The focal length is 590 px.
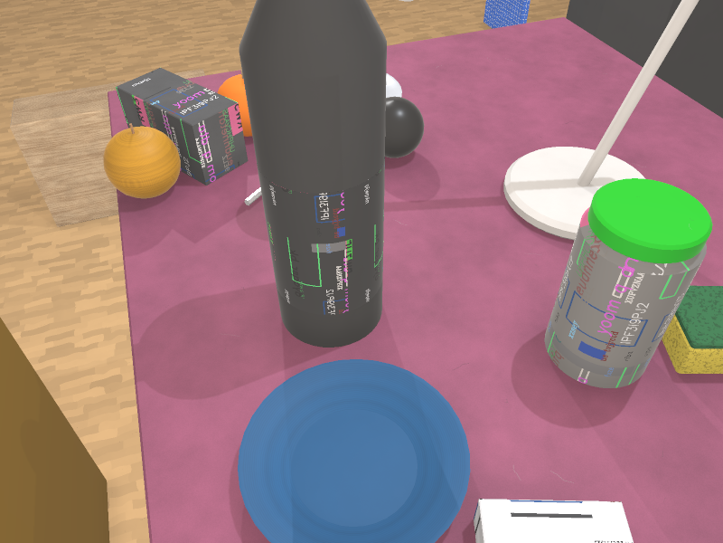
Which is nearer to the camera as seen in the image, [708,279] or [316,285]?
[316,285]

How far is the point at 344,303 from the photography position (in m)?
0.451

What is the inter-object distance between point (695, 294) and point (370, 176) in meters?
0.284

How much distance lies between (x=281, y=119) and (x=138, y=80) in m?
0.400

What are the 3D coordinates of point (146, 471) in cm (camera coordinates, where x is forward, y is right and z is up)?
(40.9, -14.8, -13.8)

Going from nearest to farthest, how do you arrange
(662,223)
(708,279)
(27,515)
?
(662,223), (708,279), (27,515)

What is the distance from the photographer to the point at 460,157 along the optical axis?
0.682 metres

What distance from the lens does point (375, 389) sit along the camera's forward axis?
44.1 cm

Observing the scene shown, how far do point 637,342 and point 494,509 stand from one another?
153mm

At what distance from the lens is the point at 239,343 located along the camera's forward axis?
1.604 ft

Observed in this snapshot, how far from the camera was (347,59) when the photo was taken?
32.5 cm

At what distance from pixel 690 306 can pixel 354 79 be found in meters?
0.319

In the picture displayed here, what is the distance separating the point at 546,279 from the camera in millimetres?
538

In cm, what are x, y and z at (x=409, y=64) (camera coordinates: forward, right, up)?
(85.5, 6.9, 29.7)

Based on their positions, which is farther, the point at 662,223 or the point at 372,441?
the point at 372,441

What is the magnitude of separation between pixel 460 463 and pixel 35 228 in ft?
6.872

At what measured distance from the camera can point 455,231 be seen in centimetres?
58.8

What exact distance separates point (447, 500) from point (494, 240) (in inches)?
10.97

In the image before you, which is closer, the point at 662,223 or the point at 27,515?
the point at 662,223

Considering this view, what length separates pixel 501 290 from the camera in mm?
528

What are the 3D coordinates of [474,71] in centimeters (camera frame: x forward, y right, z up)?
(83.6, 15.9, 28.0)

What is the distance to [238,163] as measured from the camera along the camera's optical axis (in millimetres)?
670

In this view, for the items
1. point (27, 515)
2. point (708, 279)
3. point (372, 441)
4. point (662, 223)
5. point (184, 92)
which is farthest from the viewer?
point (27, 515)
